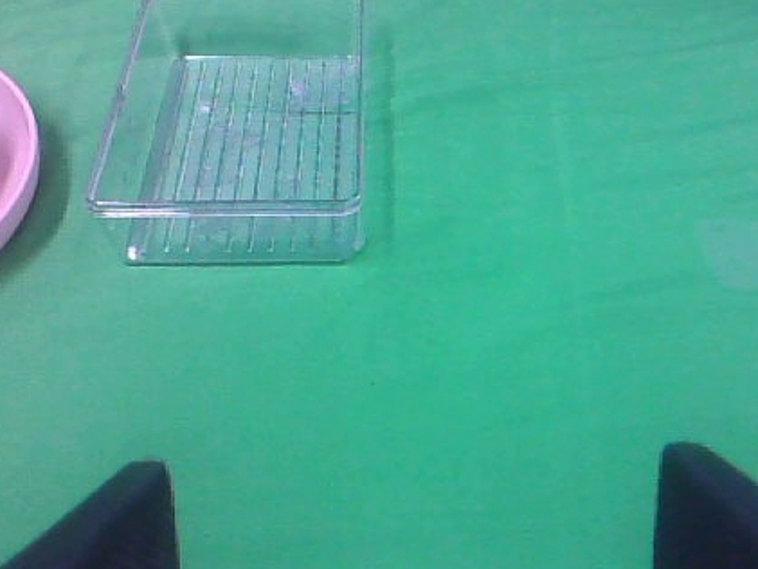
Prompt: If you want to line up with the tray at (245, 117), is it a left or a right move?
Response: Left, judging by the image.

Prompt: Project the fingertip-to-tray vector onto the approach axis: how long is it?
Response: 0.439 metres from the fingertips.

